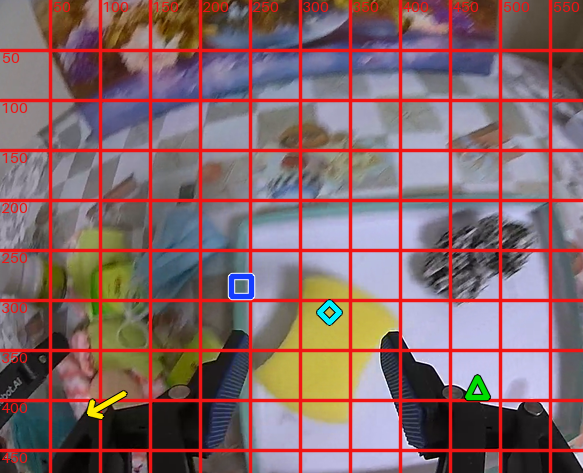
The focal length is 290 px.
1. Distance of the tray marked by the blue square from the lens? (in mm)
215 mm.
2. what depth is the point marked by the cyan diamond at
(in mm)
188 mm.
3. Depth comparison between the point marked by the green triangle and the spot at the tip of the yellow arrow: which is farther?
The point marked by the green triangle.
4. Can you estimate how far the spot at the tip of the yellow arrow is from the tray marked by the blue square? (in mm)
160 mm.
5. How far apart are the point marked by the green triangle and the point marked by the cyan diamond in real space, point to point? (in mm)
140 mm.
